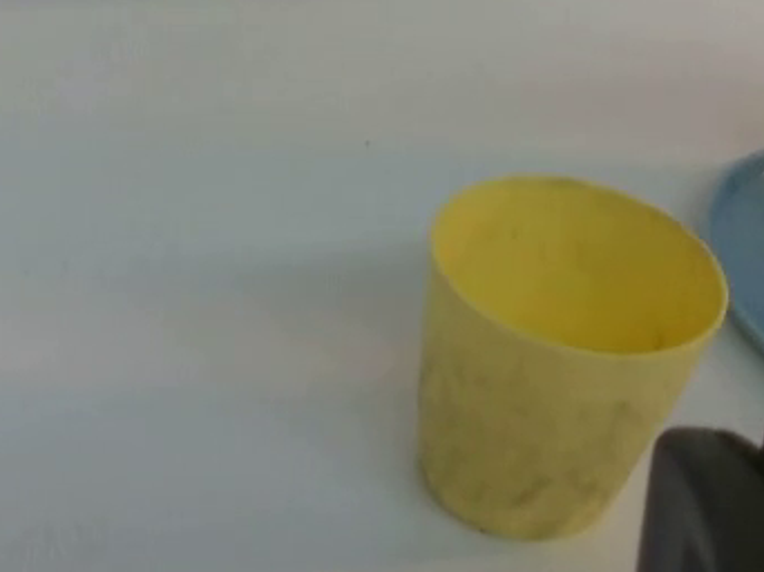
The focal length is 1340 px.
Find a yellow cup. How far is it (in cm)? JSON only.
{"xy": [568, 349], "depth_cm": 33.7}
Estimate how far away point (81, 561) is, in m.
0.380
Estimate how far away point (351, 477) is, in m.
0.412
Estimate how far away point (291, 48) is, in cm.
63.0
